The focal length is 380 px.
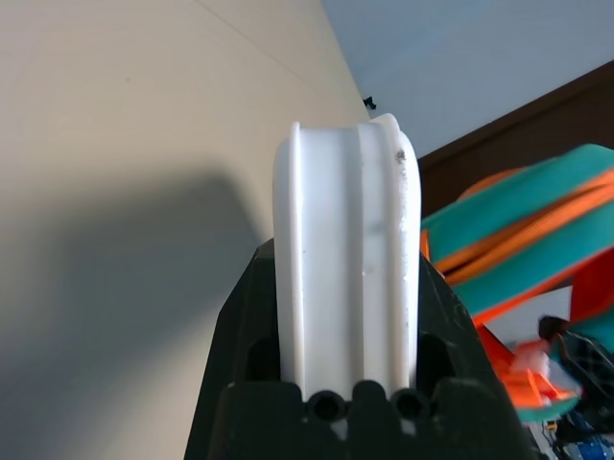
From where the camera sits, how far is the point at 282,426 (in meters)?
0.062

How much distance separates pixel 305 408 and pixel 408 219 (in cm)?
4.0

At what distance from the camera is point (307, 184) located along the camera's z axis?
78 mm

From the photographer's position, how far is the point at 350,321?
0.077 meters

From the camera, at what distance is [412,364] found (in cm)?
7.6

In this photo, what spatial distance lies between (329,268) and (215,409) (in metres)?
0.034

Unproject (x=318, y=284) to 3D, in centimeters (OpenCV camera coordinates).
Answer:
(0.2, 1.1, 7.7)

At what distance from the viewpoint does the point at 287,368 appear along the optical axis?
7.7 cm

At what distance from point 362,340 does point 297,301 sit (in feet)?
0.050

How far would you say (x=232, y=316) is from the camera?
0.086 metres

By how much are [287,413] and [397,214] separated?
4.2 cm

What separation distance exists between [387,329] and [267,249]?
47 millimetres

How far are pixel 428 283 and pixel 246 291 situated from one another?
0.149ft

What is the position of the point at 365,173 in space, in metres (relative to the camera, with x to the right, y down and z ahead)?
(0.012, -0.012, 0.077)

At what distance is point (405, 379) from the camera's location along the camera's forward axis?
0.246ft

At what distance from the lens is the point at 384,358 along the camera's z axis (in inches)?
2.96

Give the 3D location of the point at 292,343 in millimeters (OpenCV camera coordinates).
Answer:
(-3, 23, 76)

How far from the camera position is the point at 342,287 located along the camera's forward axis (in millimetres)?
77
